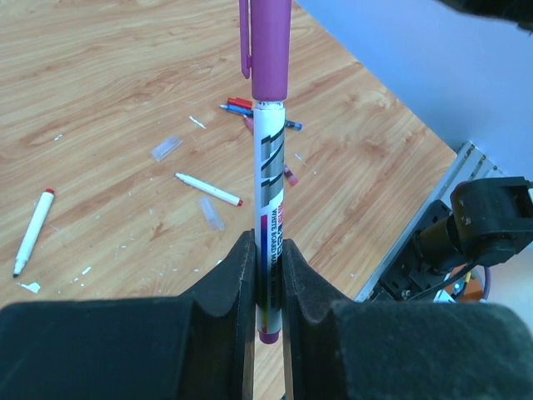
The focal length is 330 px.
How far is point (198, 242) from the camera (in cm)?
34.8
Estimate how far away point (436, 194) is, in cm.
53.0
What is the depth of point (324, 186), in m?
0.449
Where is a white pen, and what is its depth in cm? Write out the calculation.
Pixel: (191, 181)
Edge pixels: (175, 174), (242, 203)
Apparent size = √((242 - 175)² + (203 - 174)²) = 73 px
Physical size ≈ 8.3 cm
Distance from the camera = focal length · physical size / apparent size = 330 · 8.3 / 73 = 37.5 cm
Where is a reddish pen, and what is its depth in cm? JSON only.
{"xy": [295, 179], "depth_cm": 43.2}
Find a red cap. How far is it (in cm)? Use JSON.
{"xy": [237, 102], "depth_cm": 44.9}
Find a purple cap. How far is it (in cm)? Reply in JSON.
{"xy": [267, 337], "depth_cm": 13.0}
